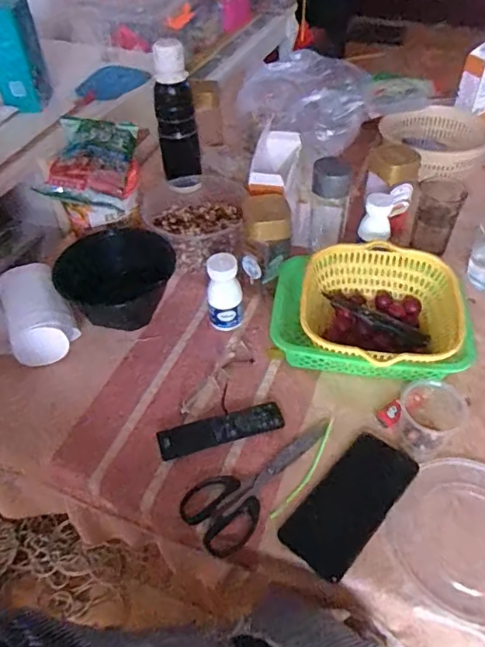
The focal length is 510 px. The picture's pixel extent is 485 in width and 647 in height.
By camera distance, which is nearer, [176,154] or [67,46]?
[176,154]

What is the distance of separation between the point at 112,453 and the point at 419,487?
34.9cm

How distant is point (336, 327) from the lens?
0.702m

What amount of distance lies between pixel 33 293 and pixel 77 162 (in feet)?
0.633

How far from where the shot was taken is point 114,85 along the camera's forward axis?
1071 mm

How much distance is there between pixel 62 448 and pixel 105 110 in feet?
2.276

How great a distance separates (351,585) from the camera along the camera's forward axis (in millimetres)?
507

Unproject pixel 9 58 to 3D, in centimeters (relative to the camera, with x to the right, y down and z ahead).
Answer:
(-41.4, -47.1, 90.8)

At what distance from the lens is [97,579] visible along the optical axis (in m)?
0.901

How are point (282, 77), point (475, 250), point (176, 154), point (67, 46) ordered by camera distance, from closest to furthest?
point (475, 250), point (176, 154), point (282, 77), point (67, 46)

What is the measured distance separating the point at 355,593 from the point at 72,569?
1.918 ft

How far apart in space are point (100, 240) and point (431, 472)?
533mm

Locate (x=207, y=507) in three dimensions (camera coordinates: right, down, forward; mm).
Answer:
(-37, 195, 551)

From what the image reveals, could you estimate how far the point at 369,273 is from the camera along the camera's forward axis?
73.2 centimetres

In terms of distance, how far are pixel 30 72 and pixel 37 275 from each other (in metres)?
0.469

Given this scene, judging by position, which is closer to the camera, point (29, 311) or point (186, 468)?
point (186, 468)

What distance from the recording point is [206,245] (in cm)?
77.0

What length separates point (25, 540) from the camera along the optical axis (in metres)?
0.931

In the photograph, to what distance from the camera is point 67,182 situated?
69.4 centimetres

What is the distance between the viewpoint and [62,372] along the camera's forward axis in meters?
0.683

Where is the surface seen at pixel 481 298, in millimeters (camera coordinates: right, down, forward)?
(358, -38, 765)

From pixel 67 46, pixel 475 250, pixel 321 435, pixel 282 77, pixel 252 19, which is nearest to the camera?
pixel 321 435

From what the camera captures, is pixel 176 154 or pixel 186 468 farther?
pixel 176 154
